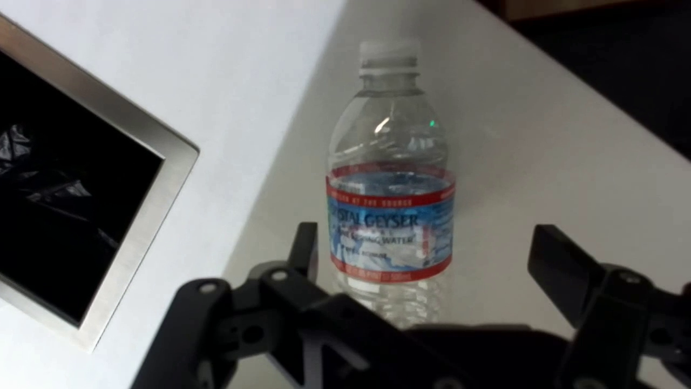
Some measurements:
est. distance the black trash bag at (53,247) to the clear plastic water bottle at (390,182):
24.8 centimeters
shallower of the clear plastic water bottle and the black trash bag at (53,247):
the clear plastic water bottle
